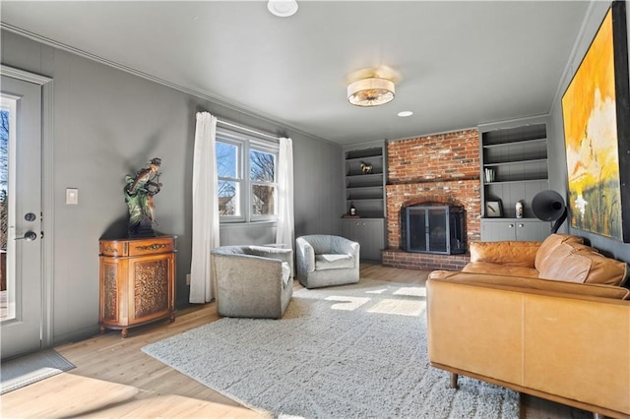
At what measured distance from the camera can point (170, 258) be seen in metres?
2.87

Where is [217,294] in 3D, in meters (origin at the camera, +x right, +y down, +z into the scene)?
(-0.96, 0.84, 3.06)

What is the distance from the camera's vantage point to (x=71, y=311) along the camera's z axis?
2.54 m

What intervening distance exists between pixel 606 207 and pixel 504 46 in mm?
1548

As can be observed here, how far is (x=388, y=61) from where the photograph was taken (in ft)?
9.30

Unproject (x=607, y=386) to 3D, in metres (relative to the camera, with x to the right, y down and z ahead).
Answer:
(1.24, 0.75, 1.32)

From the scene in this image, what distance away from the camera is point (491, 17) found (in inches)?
87.0

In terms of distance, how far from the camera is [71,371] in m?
2.06

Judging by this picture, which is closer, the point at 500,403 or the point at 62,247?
the point at 500,403

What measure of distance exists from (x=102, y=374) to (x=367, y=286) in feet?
9.85

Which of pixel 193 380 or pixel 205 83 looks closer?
pixel 193 380

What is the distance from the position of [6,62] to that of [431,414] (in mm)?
3569

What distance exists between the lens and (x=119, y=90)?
2.89m

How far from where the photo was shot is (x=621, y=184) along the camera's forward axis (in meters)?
1.62

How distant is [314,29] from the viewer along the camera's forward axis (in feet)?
7.65

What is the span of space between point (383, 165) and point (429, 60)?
3259mm

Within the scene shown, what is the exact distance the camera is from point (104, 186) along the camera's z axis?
9.06 feet

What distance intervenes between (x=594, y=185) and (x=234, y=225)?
3506 millimetres

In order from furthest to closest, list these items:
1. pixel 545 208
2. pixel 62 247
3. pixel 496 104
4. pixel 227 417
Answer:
pixel 496 104 > pixel 545 208 > pixel 62 247 > pixel 227 417

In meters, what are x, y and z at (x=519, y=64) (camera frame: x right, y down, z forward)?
(1.93, -1.37, 2.95)

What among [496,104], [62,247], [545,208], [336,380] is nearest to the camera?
[336,380]

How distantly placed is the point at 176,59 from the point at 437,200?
453cm

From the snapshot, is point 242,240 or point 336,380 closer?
point 336,380
